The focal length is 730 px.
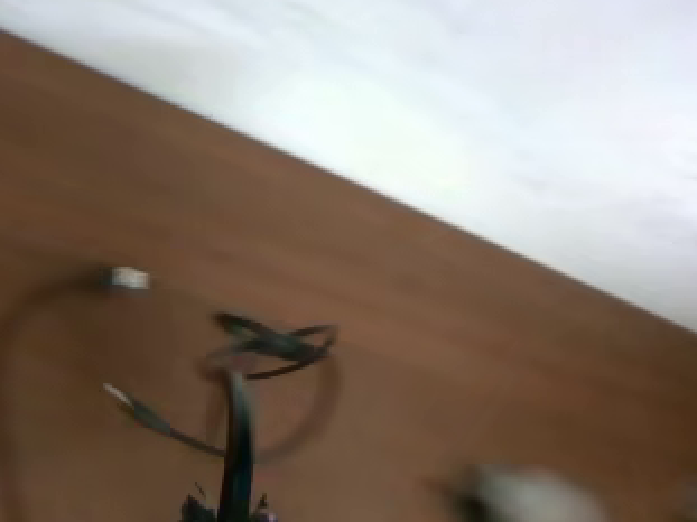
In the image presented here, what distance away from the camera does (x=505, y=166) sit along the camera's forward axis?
0.627 metres

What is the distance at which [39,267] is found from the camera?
46.9 cm

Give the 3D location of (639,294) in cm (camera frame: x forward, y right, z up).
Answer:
(83.5, 31.0, -3.8)

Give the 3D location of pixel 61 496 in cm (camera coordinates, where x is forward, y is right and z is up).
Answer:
(43.3, -18.0, -14.9)

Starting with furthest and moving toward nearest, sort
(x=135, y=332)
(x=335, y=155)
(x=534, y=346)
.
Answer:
1. (x=534, y=346)
2. (x=335, y=155)
3. (x=135, y=332)

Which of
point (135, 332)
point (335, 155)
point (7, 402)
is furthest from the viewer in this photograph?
point (335, 155)

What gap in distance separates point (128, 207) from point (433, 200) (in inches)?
11.29

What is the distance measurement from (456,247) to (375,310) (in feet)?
0.419

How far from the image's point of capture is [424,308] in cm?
66.9

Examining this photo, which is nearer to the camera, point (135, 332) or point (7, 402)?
point (7, 402)

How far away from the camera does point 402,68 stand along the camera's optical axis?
52.5cm

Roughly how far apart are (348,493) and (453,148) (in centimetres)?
28.7

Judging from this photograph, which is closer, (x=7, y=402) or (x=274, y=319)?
(x=7, y=402)

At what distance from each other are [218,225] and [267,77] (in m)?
0.118

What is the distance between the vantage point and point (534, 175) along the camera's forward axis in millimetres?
638

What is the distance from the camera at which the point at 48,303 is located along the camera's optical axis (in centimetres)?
46.5

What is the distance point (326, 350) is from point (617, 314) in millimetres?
396

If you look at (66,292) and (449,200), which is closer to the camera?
(66,292)

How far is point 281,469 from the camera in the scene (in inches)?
20.97

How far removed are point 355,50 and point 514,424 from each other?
1.235 ft

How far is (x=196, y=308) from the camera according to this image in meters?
0.531

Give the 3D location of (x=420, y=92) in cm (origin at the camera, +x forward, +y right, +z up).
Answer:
(54.9, 5.0, 12.2)

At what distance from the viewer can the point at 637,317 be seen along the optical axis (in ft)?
2.822
